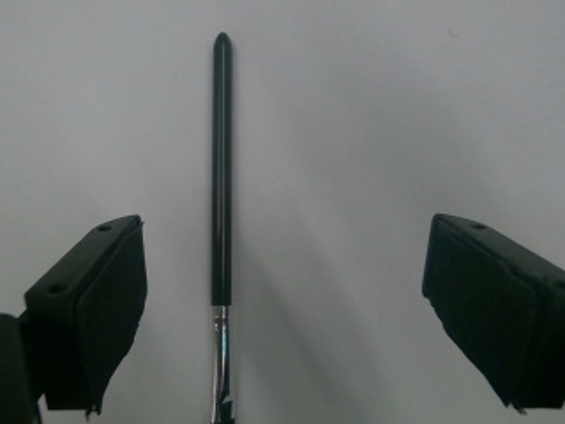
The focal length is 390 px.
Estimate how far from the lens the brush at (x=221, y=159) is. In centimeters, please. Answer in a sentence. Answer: It's roughly 14.5 cm from the lens.
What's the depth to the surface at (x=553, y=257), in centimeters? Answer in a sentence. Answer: I'd estimate 15.4 cm.
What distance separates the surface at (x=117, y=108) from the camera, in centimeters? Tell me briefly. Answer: Maybe 14.6 cm.
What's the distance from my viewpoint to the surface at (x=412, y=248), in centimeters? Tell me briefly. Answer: 15.0 cm or so.
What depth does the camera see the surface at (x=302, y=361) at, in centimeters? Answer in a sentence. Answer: The surface at (x=302, y=361) sits about 14.3 cm away.
